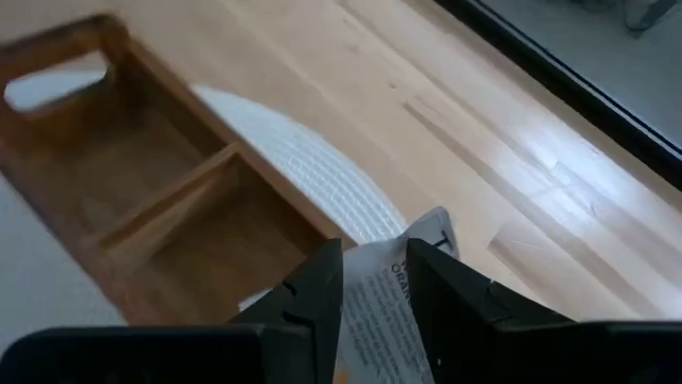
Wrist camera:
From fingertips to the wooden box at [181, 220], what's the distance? 9.8 cm
